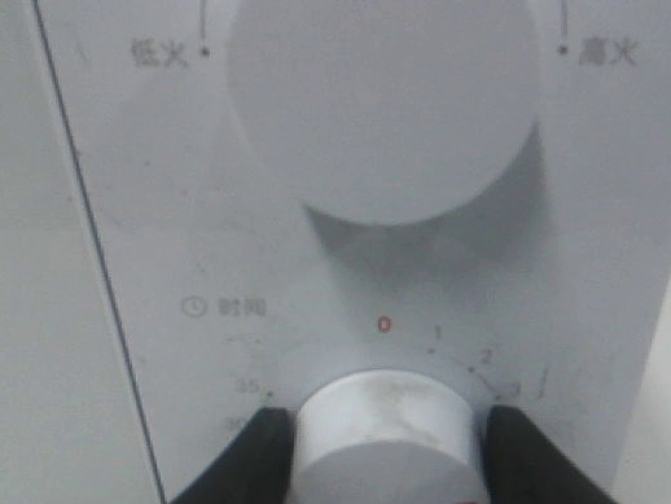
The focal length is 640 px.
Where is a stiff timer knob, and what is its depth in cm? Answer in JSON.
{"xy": [378, 473], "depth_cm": 10.6}
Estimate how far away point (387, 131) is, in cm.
7.7
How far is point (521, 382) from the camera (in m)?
0.117
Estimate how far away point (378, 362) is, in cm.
11.5
